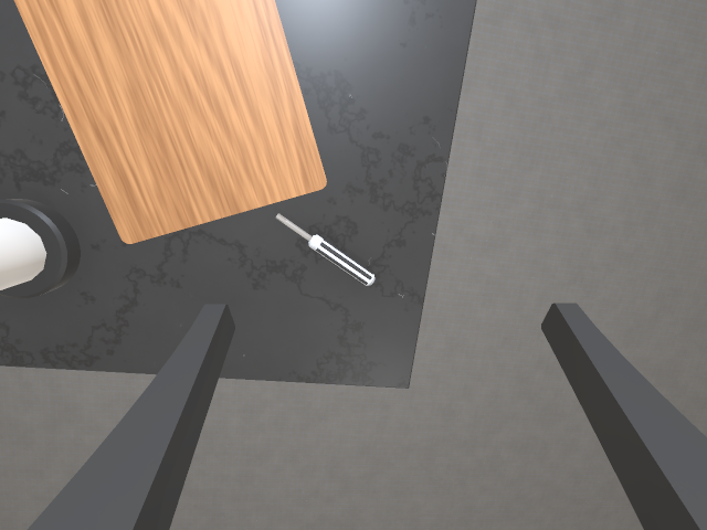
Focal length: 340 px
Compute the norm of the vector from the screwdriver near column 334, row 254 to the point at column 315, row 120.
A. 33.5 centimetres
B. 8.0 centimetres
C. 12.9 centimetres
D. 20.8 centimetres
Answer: C.
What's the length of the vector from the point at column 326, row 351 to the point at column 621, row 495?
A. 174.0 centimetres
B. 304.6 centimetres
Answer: A.
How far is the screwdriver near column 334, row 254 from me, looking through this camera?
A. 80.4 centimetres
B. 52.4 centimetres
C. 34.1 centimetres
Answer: C.
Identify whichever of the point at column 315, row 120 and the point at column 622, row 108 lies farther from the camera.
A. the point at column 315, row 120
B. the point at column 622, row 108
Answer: B.
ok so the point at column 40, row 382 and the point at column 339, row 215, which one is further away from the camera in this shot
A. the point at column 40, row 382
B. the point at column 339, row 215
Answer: A.
